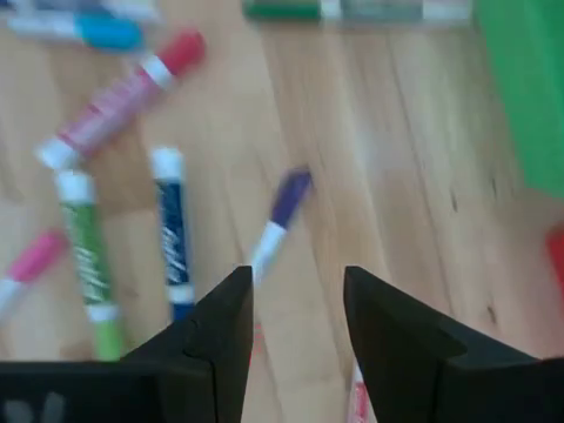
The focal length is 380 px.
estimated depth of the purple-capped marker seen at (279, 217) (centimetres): 23.1
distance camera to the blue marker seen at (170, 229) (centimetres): 22.3
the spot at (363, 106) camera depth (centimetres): 24.0
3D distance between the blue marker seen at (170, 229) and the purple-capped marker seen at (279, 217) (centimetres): 6.5
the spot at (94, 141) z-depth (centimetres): 22.5
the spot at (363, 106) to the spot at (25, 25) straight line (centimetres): 21.4
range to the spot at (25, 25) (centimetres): 22.3
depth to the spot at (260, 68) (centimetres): 23.7
